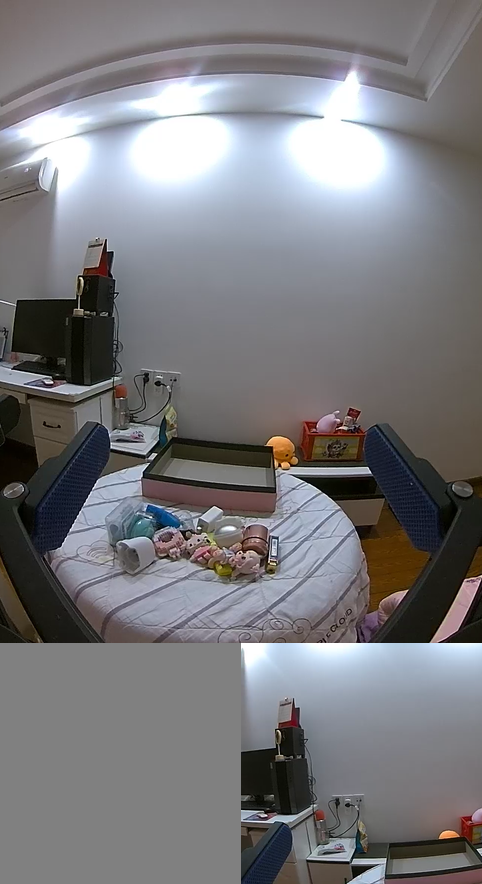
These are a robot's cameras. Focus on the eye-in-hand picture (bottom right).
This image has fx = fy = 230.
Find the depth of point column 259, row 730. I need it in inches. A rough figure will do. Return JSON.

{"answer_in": 73}

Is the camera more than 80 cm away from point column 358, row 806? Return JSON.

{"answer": true}

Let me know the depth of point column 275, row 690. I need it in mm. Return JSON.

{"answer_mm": 1829}

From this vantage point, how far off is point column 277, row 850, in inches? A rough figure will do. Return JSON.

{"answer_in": 4}

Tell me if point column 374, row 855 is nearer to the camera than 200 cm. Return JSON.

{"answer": true}

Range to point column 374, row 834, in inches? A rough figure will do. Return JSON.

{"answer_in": 68}

